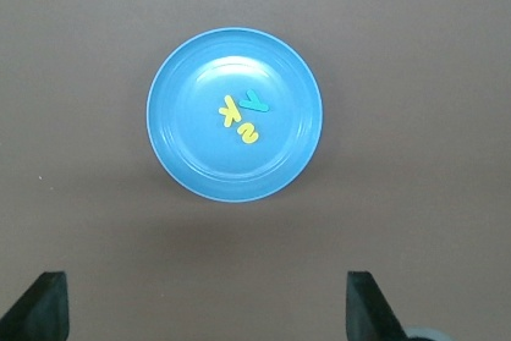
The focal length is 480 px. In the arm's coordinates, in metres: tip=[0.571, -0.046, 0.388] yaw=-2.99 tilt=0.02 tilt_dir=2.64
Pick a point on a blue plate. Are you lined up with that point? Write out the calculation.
Blue plate: at (232, 98)
Going straight down, the gripper lands at: (225, 124)
Gap right in the picture ≈ 0.010 m
Gap up in the picture ≈ 0.030 m
Picture right, in the arm's axes = (cos(yaw), sin(yaw)) = (cos(-2.99), sin(-2.99)) = (-0.989, -0.151)
Picture up, in the arm's axes = (-sin(yaw), cos(yaw)) = (0.151, -0.989)
Move = gap right × picture right + gap up × picture up = 0.010 × (-0.989, -0.151) + 0.030 × (0.151, -0.989) = (-0.005, -0.031) m
New position = tip + move = (0.571, -0.046) + (-0.005, -0.031) = (0.566, -0.077) m
Distance to move = √((-0.005)² + (-0.031)²) = 0.031 m
Lined up (within 0.02 m)? 0.031 ≥ 0.02, so no
